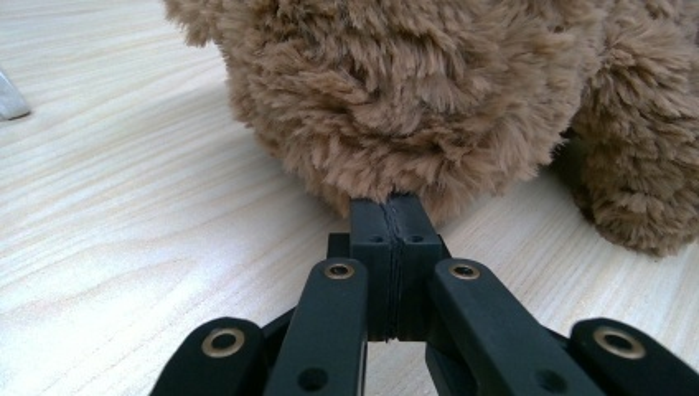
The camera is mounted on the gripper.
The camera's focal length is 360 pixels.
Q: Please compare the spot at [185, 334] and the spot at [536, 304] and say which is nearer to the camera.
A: The spot at [185, 334]
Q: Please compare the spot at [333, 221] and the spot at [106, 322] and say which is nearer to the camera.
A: The spot at [106, 322]
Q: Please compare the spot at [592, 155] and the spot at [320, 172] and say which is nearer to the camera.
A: The spot at [320, 172]
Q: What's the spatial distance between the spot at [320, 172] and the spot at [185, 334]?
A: 7.2cm
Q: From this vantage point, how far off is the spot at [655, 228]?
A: 15.0cm
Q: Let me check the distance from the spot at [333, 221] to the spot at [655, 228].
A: 13.6cm
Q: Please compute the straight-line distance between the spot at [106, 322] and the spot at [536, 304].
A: 15.4cm
